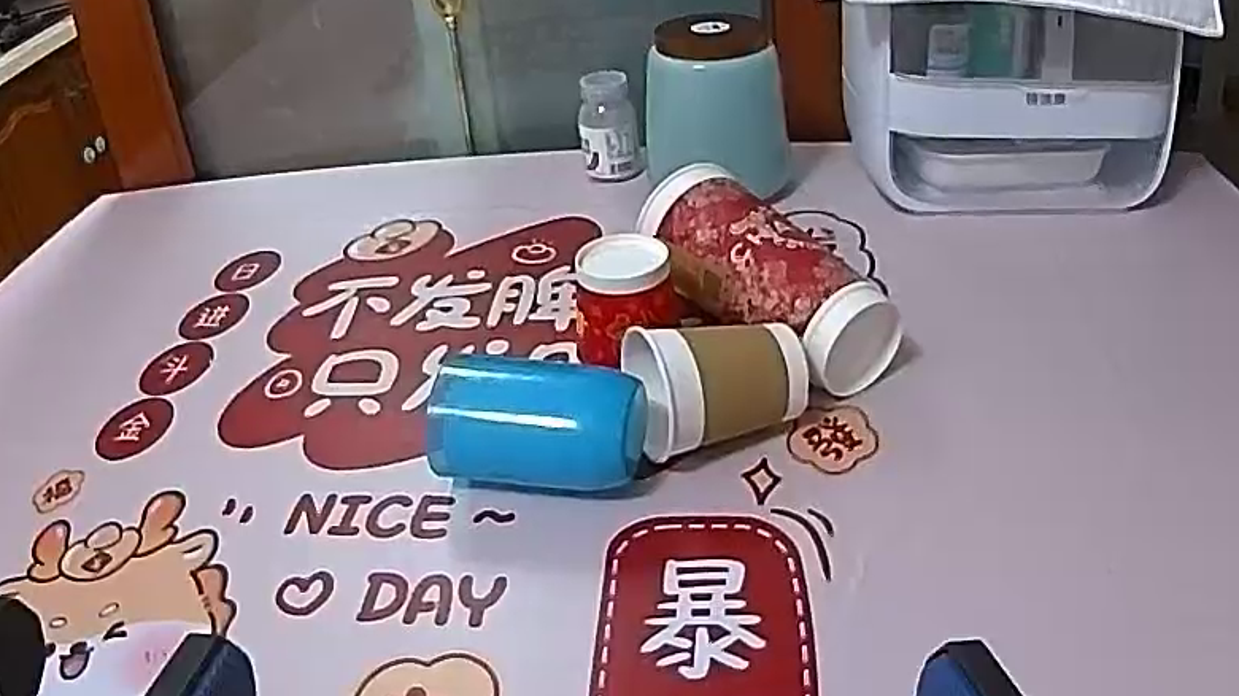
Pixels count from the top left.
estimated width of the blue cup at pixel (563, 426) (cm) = 6.4
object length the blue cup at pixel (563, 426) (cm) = 11.1
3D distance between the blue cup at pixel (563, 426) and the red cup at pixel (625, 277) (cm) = 10.3
